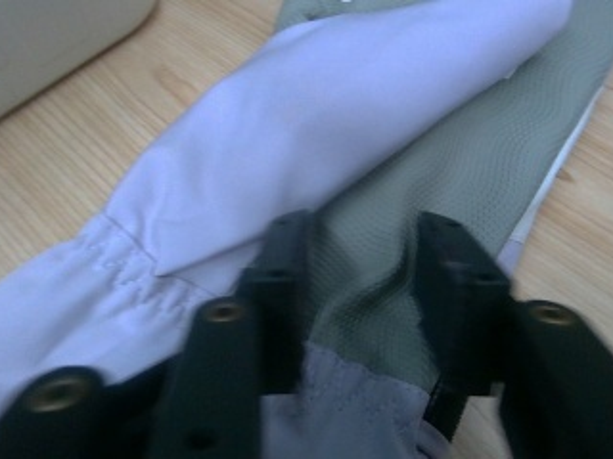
Is it the surface at column 175, row 276 or the surface at column 564, row 234 that's closer to the camera?

The surface at column 175, row 276.

Camera-wise, the surface at column 276, row 134 or the surface at column 596, row 438, which is closer?

The surface at column 596, row 438.

Camera distance of the surface at column 418, row 371? Roughly is fine.

90mm.

From the camera's point of view, is the surface at column 227, row 347 or the surface at column 288, row 127 farther away?

The surface at column 288, row 127.

